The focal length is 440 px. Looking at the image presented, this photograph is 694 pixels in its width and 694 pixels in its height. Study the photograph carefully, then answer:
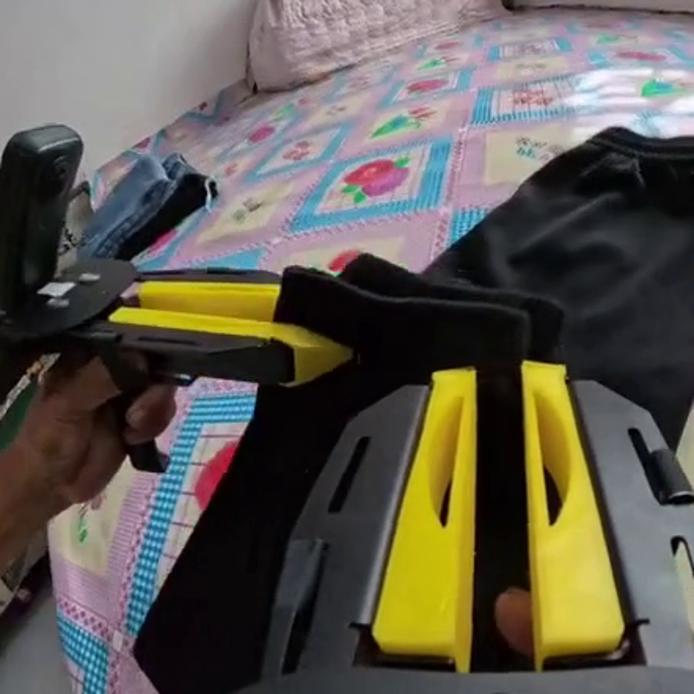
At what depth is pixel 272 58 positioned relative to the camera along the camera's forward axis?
59.89 inches

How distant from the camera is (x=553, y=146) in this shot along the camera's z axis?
0.522 m

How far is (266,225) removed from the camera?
706 mm

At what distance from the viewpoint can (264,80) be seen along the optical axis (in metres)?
1.629

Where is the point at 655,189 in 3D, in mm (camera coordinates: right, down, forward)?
(270, -156, 327)

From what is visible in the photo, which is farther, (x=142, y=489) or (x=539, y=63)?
(x=539, y=63)

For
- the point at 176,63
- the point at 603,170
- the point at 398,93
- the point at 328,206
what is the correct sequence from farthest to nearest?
1. the point at 176,63
2. the point at 398,93
3. the point at 328,206
4. the point at 603,170

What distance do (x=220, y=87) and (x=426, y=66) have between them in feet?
3.698

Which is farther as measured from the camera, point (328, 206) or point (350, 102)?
point (350, 102)

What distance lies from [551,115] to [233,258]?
0.534m

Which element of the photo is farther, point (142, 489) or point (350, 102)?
point (350, 102)

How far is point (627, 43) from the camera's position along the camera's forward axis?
31.32 inches

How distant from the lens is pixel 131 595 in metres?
0.353

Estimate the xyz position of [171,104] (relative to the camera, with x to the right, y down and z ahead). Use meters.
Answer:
(-0.832, -1.033, 1.803)

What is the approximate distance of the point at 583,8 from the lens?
49.45 inches

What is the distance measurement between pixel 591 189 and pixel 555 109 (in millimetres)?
352

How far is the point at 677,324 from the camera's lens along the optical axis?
25.0cm

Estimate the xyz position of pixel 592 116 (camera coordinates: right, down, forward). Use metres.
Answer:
(0.341, -0.363, 0.553)

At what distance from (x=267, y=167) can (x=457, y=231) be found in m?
0.610

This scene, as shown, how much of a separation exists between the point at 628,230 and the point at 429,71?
0.951 metres

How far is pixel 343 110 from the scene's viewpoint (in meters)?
1.036

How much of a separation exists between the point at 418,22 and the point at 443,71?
2.220ft

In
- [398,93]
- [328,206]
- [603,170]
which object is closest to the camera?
[603,170]
